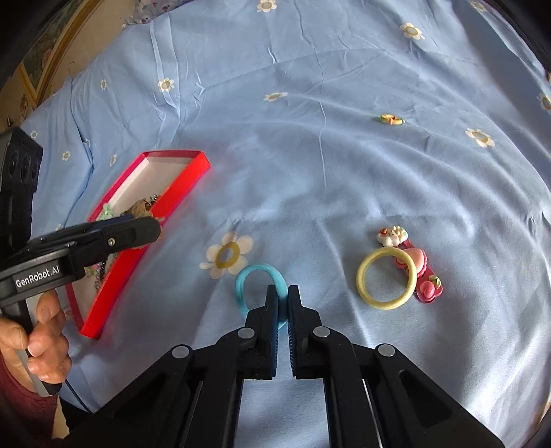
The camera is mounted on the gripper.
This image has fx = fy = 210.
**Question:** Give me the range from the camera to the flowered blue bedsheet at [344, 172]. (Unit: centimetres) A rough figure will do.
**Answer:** 17 cm.

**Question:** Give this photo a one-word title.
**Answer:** Gripper

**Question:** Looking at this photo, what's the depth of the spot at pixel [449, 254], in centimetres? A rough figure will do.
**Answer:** 11 cm.

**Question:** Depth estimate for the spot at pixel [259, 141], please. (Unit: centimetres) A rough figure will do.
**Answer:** 24 cm.

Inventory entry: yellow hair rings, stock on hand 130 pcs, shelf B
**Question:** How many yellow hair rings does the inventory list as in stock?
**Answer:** 130 pcs

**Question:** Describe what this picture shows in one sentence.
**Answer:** A black gripper reaches over a blue flowered cloth with a blue ring, a yellow ring, some small colourful items and a red-edged box lying on it.

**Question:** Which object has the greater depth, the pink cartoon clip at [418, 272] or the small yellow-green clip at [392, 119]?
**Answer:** The small yellow-green clip.

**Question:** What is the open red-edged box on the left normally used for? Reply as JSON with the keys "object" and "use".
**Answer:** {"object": "box", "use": "holding and storing small items"}

